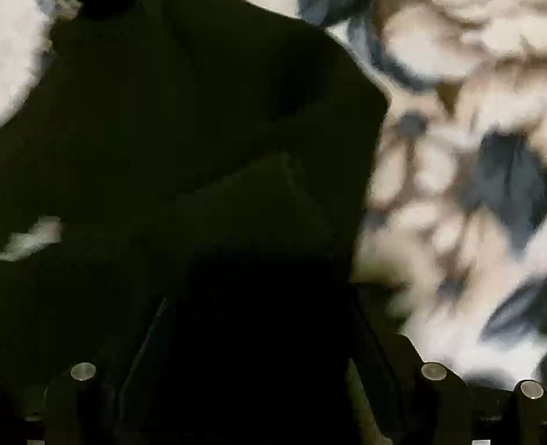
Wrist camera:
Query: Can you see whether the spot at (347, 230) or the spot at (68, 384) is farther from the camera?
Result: the spot at (347, 230)
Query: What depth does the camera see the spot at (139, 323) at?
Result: 10.1 cm
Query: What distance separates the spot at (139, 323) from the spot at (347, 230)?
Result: 7.3 cm
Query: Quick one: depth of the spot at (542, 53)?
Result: 8.6 cm
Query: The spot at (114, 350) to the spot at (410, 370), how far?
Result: 7.9 cm
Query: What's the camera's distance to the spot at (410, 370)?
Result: 7.8 cm
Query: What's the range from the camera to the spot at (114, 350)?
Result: 8.7 cm
